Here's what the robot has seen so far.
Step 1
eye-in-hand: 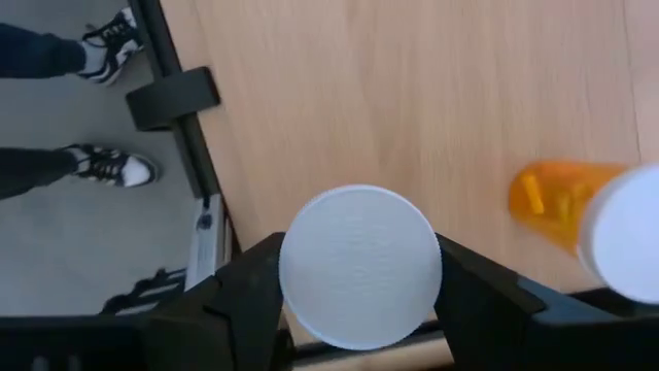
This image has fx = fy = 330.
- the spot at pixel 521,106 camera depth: 16.4 centimeters.
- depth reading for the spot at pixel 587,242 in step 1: 11.1 centimeters.
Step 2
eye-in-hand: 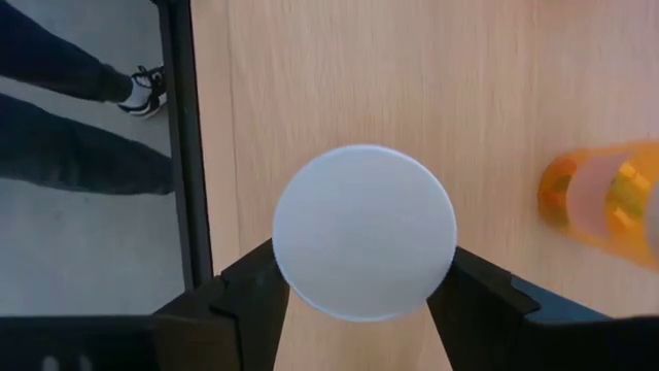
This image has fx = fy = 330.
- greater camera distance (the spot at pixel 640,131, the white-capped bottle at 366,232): The spot at pixel 640,131.
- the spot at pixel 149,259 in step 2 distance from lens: 105.5 centimeters.
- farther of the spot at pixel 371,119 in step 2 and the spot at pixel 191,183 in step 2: The spot at pixel 191,183 in step 2.
